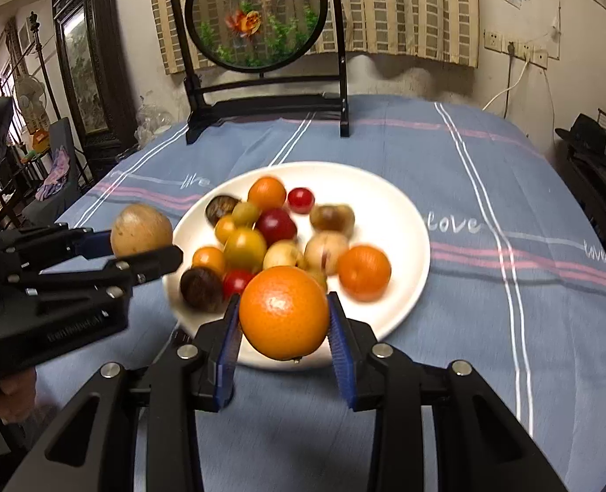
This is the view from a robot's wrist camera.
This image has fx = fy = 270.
[INFO] z offset point 179,227 from the brown fruit at 141,229: 133 mm.
[INFO] z offset point 228,173 from point 87,247: 267 mm.
[INFO] z offset point 463,124 from point 194,389: 391 mm.
[INFO] z offset point 271,30 from point 261,439: 253 mm.
